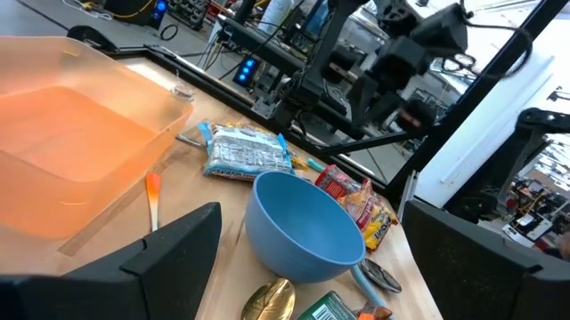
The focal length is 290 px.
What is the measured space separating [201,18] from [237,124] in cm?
521.8

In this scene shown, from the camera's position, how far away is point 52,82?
385mm

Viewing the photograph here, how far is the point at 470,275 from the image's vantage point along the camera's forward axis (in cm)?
7.4

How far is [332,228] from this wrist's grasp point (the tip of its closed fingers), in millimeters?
288

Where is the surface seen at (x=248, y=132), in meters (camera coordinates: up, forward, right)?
(0.051, 0.485, -0.066)

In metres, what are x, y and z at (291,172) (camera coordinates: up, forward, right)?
(-0.016, 0.488, 0.007)

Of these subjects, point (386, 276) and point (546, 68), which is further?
point (546, 68)

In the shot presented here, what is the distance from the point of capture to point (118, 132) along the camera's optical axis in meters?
0.386

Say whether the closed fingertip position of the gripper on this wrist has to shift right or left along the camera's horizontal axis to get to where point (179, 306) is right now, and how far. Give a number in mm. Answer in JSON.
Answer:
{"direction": "left", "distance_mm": 38}

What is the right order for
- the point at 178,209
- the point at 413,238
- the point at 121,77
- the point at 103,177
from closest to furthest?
1. the point at 413,238
2. the point at 103,177
3. the point at 178,209
4. the point at 121,77

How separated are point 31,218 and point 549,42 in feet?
16.957

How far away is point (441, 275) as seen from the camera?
0.281 feet

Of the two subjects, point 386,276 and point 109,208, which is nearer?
point 109,208

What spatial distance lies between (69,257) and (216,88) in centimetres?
57.1

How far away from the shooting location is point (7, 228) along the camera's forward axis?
21.5cm

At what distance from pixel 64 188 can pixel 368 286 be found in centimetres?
35.3

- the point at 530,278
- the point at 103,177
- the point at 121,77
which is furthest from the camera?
the point at 121,77

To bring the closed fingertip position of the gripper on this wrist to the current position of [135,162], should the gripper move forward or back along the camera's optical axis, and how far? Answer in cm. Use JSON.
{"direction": "forward", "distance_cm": 17.2}

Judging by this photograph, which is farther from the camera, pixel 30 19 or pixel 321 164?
pixel 30 19

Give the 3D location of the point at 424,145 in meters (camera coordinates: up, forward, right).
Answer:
(0.045, 0.757, 0.361)

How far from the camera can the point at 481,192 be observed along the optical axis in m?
0.813

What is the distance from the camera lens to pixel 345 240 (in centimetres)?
36.3

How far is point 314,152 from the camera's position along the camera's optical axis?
2.521 ft

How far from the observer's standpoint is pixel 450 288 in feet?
0.268

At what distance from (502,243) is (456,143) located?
485.9 centimetres

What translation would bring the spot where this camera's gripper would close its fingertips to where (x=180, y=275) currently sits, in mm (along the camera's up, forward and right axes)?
(-10, -35, -38)

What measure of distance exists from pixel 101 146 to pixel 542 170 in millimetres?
5023
